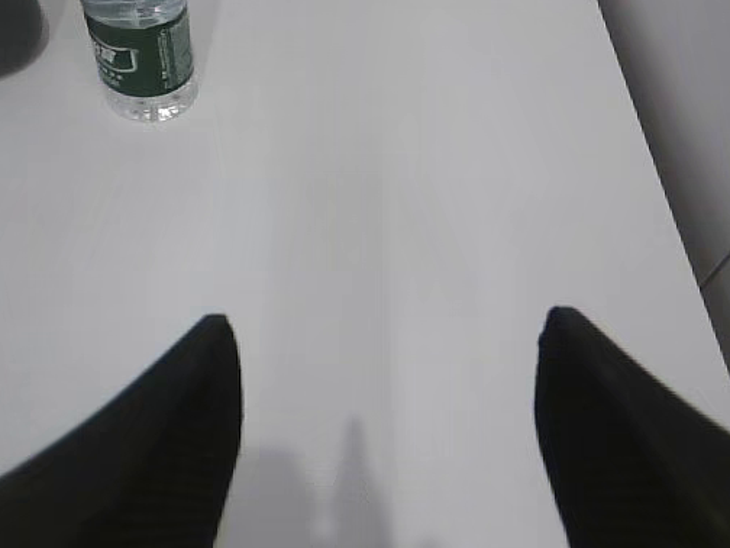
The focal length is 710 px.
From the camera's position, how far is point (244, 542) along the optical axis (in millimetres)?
326

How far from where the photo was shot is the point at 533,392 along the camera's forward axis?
1.232 ft

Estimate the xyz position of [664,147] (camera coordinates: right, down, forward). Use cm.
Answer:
(23.3, -9.8, 53.9)

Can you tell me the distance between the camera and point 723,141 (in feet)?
1.534

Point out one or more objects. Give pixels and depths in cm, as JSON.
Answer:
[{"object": "cestbon", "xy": [135, 9], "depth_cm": 37.1}]

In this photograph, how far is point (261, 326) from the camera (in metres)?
0.383

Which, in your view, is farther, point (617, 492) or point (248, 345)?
point (248, 345)

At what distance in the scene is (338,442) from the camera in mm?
353

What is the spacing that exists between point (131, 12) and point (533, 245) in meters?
0.261

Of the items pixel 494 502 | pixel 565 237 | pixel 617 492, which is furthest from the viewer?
pixel 565 237

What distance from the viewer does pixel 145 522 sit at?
0.080m

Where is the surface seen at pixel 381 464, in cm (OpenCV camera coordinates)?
(0.8, 9.1, 34.9)

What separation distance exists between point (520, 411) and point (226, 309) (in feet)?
0.535

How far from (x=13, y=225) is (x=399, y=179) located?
0.220 m

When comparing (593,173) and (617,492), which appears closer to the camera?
(617,492)

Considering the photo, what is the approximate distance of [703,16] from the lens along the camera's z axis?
1.612ft

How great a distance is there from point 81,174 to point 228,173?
8.3 cm

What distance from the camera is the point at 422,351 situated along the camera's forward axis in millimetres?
383
